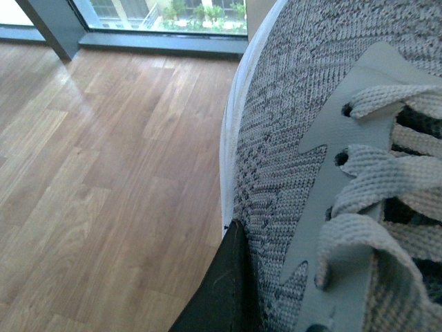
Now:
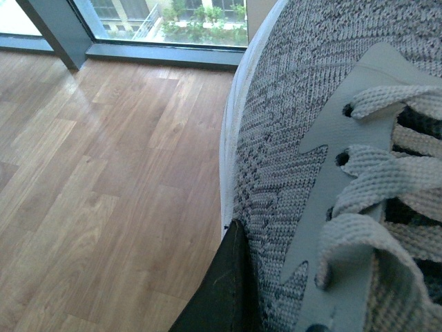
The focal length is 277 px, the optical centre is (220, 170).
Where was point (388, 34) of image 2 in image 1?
moved
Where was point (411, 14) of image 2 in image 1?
moved
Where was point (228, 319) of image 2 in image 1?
on the gripper
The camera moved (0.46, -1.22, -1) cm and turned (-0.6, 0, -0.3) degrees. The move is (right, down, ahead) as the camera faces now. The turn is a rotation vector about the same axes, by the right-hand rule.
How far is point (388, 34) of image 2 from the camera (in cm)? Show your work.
Same point in image 1: it moved, so can't triangulate
Depth ≈ 8.1 cm
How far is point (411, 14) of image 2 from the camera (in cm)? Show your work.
Same point in image 1: it moved, so can't triangulate
Depth ≈ 8.0 cm
